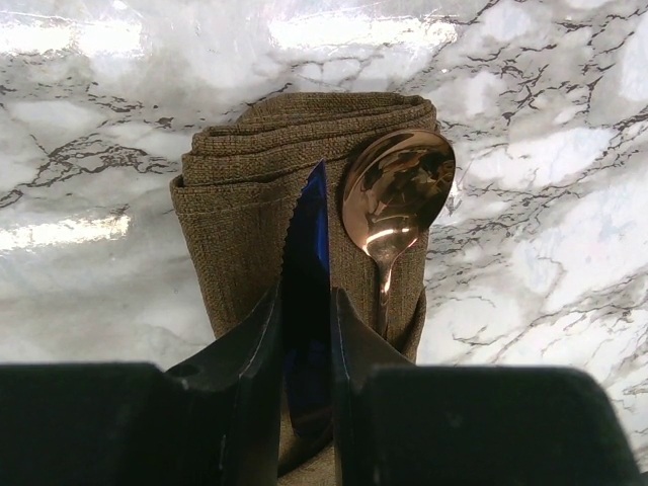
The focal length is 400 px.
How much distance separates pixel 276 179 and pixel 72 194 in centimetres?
7.0

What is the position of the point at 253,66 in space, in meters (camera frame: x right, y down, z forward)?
(-0.024, -0.061, 0.132)

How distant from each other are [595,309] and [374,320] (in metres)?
0.154

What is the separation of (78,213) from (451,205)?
0.147 metres

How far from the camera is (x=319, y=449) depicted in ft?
0.575

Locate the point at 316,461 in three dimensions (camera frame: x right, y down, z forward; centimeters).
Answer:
(-0.5, 9.5, 17.6)

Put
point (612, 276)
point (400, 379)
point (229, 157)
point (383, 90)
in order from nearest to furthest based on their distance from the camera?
point (400, 379), point (229, 157), point (383, 90), point (612, 276)

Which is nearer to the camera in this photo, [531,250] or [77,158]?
[77,158]

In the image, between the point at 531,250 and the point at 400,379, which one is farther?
the point at 531,250

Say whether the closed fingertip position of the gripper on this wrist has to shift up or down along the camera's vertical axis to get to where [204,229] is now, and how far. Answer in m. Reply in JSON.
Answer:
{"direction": "up", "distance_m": 0.025}

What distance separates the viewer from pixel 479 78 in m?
0.155

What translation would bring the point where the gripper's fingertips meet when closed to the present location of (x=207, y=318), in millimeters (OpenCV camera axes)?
(-44, 11, 17)

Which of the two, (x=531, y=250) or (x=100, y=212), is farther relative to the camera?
(x=531, y=250)

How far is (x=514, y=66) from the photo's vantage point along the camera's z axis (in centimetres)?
15.6

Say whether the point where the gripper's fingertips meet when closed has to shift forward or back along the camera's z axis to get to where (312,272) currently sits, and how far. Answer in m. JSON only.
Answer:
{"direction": "back", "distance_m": 0.019}

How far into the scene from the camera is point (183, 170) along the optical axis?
0.393ft

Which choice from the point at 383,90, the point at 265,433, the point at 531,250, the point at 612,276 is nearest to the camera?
the point at 265,433

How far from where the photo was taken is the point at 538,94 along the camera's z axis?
0.539 ft

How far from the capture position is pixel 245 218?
0.423 ft

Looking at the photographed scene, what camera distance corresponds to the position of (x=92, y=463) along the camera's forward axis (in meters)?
0.030

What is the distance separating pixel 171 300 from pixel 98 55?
3.51 inches

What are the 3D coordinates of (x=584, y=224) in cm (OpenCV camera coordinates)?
(13.3, -1.2, 20.2)

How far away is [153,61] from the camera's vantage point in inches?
4.86

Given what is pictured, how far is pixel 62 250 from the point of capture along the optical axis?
0.140m

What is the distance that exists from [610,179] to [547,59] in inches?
2.97

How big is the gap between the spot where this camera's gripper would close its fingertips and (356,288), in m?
0.021
